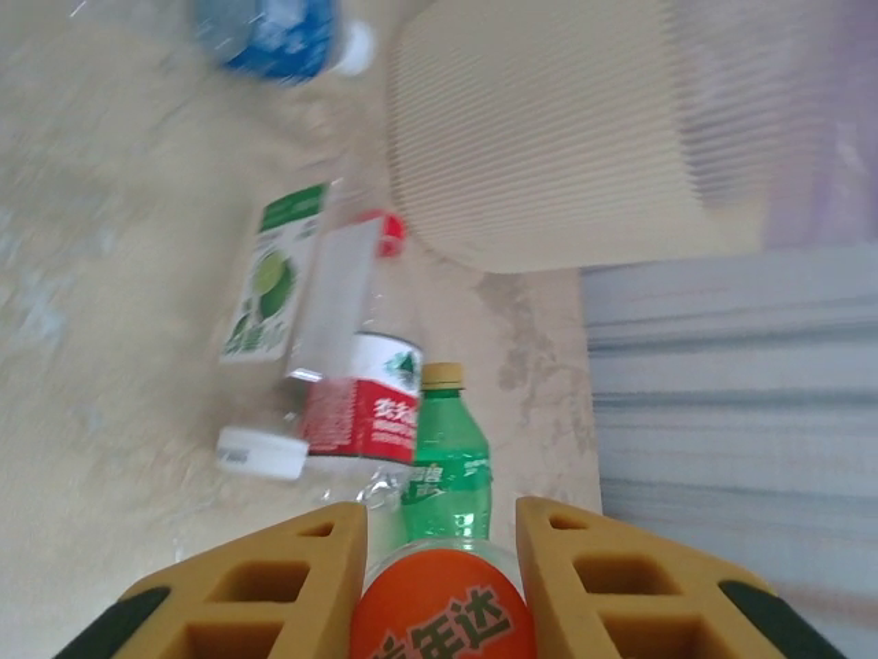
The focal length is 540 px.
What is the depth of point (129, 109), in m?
0.248
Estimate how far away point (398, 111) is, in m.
0.392
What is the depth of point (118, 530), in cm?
22.9
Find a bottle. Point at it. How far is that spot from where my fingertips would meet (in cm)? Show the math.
Where the fingertips would meet: at (438, 521), depth ~ 9.4 cm
Bottle: at (281, 40), depth ~ 25.6 cm
Forward = object depth - fingertip depth = 25.6 - 9.4 = 16.2 cm
Right of the fingertips ~ -7.4 cm
Down from the fingertips ~ -17.2 cm
Straight-line distance = sqrt(forward**2 + right**2 + down**2) = sqrt(16.2**2 + (-7.4)**2 + (-17.2)**2) = 24.8 cm
